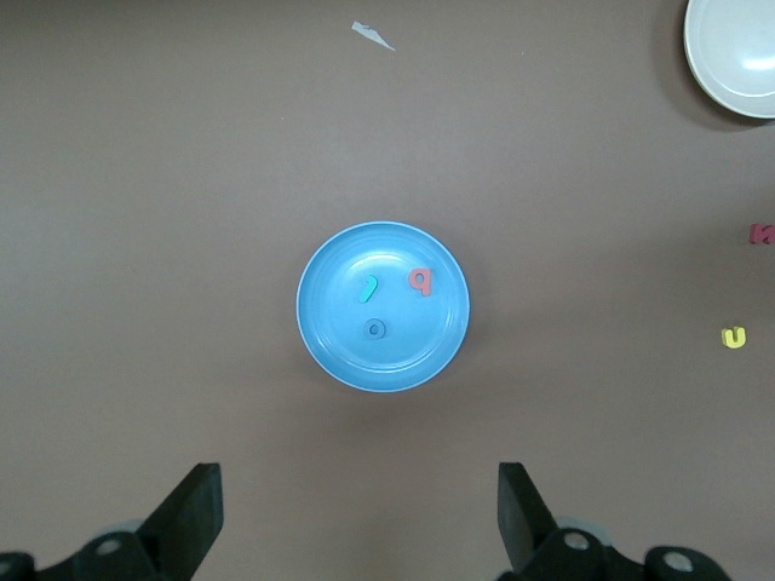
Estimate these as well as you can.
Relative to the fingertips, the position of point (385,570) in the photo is lower.
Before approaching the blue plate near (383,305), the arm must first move 0 millimetres to the right and 17 millimetres up.
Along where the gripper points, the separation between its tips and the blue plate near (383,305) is 390 millimetres.
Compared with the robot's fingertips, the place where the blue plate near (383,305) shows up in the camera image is higher.
